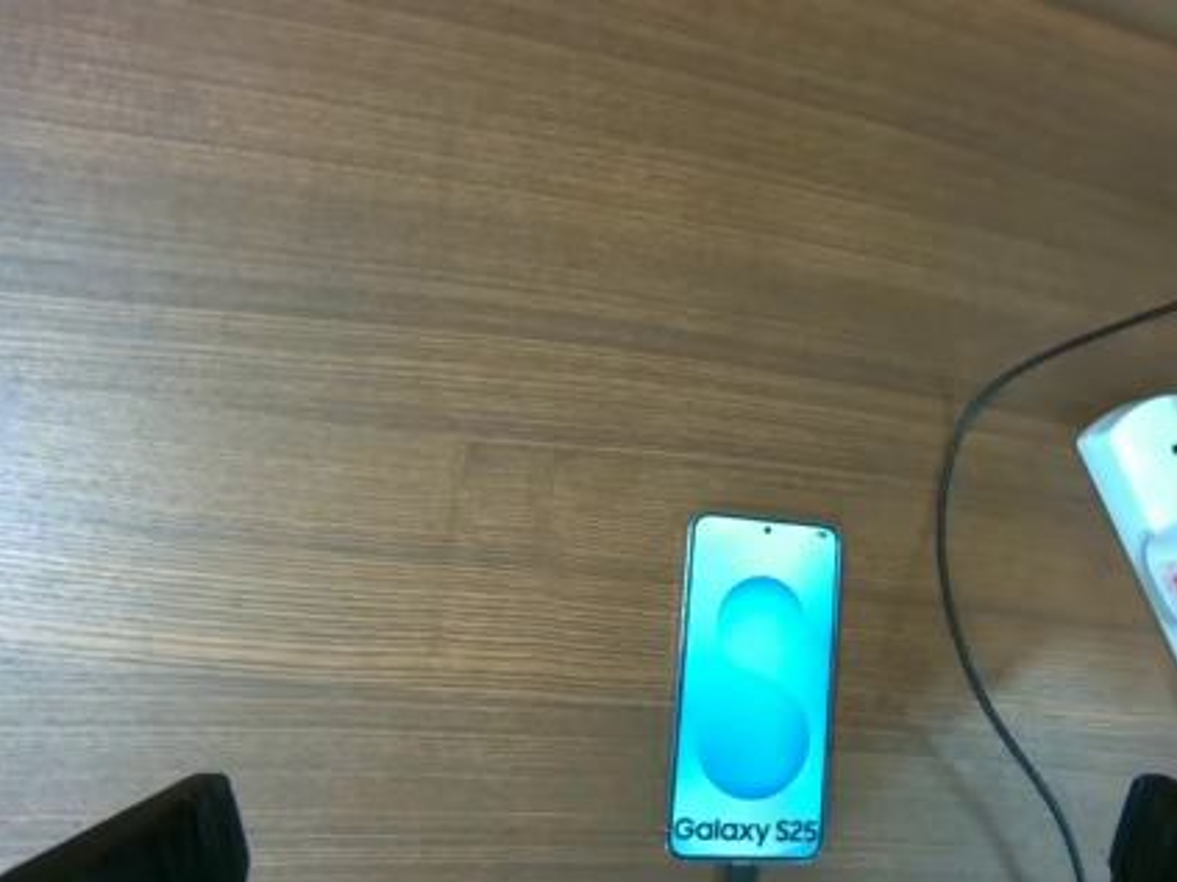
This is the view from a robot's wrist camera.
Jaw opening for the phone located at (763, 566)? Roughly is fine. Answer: 69 millimetres
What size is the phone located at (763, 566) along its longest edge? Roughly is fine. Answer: 145 millimetres
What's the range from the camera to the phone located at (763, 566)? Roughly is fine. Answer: 399 millimetres
